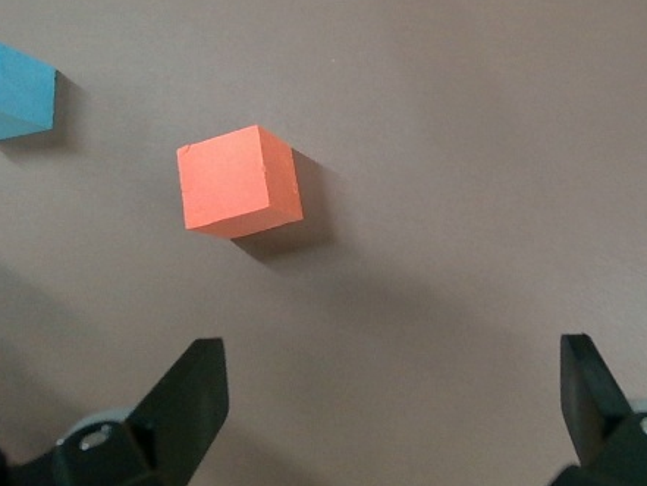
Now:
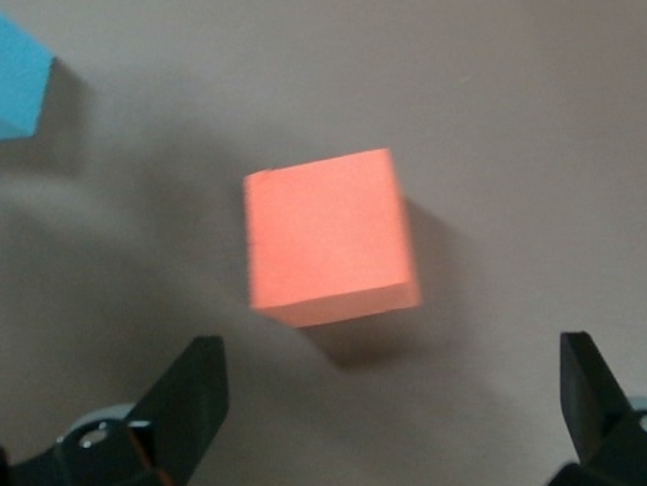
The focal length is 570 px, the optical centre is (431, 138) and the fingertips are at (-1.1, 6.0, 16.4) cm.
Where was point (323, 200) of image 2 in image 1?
[222, 161]
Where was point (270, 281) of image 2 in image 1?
[195, 212]
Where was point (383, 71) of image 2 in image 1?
[276, 60]
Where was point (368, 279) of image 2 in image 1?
[250, 206]
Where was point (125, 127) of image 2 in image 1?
[110, 116]
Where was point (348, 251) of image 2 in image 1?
[238, 191]
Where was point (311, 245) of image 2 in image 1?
[216, 189]
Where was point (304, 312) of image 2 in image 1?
[222, 229]
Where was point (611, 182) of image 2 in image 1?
[431, 129]
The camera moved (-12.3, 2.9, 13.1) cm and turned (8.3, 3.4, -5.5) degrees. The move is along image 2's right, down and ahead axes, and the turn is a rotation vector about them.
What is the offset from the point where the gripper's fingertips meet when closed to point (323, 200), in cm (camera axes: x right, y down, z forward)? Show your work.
Same point in image 1: (222, 161)
Lens distortion: small
Without the rotation = (222, 161) rotated by (-8.3, -3.4, 5.5) degrees = (174, 223)
Parallax in x = 174 − 323 = -149 px
Pixels from centre = 174 − 431 = -257 px
Depth = (focal length × move right − pixels from centre × move ahead) / parallax = (570 × (-12.3) − (-257) × 13.1) / (-149) = (-7011 − (-3366.7)) / (-149) = -3644.3 / (-149) = 24.5 cm
Right of the camera = (x − centre x) × depth / focal length = (323 − 431) × 24.5 / 570 = -4.6 cm
Down from the camera = (y − centre y) × depth / focal length = (200 − 138) × 24.5 / 570 = 2.7 cm
Offset = (right, down, depth) − fingertips = (-4.6, 2.7, 24.5) − (-1.1, 6.0, 16.4) = (-3.5, -3.3, 8.1) cm
Between the fingers? no
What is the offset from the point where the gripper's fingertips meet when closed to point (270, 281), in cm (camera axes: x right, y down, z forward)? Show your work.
Same point in image 1: (195, 212)
Lens distortion: small
Without the rotation = (195, 212) rotated by (-8.3, -3.4, 5.5) degrees = (137, 275)
Parallax in x = 137 − 270 = -133 px
Pixels from centre = 137 − 431 = -294 px
Depth = (focal length × move right − pixels from centre × move ahead) / parallax = (570 × (-12.3) − (-294) × 13.1) / (-133) = (-7011 − (-3851.4)) / (-133) = -3159.6 / (-133) = 23.8 cm
Right of the camera = (x − centre x) × depth / focal length = (270 − 431) × 23.8 / 570 = -6.7 cm
Down from the camera = (y − centre y) × depth / focal length = (281 − 138) × 23.8 / 570 = 6.0 cm
Offset = (right, down, depth) − fingertips = (-6.7, 6.0, 23.8) − (-1.1, 6.0, 16.4) = (-5.6, 0.0, 7.4) cm
Between the fingers? no
